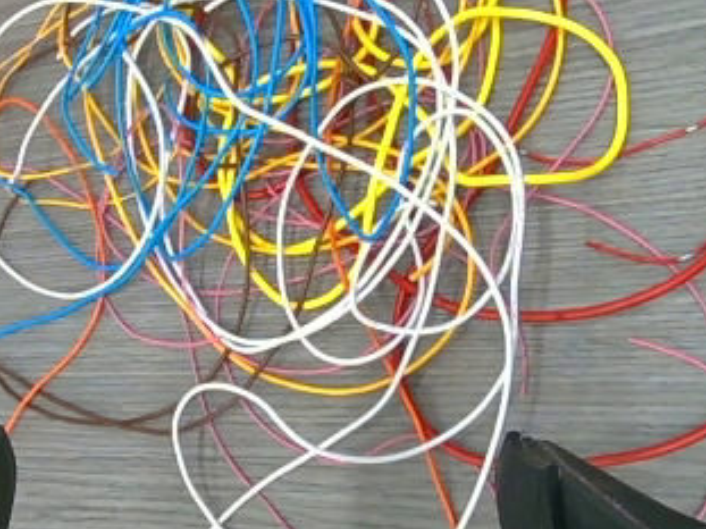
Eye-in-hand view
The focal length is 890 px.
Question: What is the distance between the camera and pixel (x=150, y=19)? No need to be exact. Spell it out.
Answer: thirty-one centimetres

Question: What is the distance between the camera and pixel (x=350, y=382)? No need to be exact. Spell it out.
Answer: twenty-nine centimetres

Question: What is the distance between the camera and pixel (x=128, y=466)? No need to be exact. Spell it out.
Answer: thirty-one centimetres

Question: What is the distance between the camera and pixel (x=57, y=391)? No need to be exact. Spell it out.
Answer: thirty-three centimetres

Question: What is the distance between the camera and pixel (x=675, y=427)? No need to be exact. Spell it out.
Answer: twenty-five centimetres

